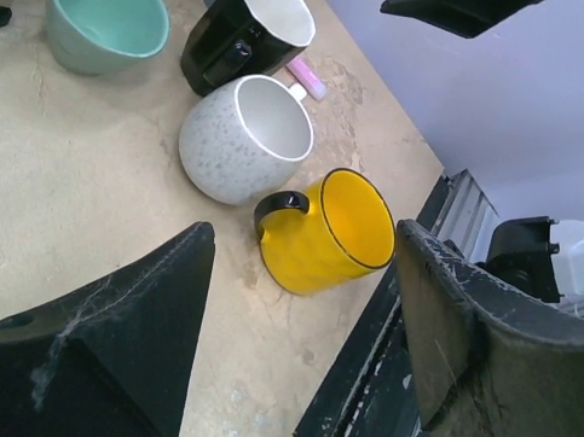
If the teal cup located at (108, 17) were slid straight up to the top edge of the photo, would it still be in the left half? yes
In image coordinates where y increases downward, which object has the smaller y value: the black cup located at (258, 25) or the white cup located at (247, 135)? the black cup
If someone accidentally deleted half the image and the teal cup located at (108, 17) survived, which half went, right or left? right
